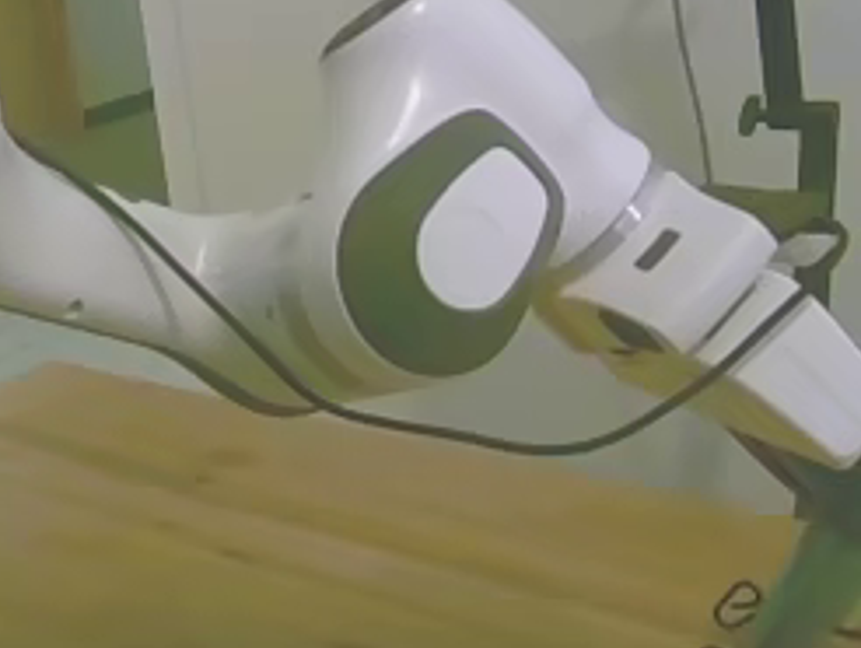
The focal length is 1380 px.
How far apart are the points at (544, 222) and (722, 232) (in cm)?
7.6
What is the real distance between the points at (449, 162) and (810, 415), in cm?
17.3
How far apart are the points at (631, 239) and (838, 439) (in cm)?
11.1
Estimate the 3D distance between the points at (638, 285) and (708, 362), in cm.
4.1
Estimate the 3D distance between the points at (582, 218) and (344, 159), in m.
0.11
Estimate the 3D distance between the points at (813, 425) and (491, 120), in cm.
17.2
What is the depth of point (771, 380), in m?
0.54
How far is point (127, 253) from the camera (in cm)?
58.8
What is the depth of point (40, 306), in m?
0.57
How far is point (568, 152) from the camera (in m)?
0.57
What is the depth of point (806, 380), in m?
0.54
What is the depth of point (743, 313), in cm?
54.5
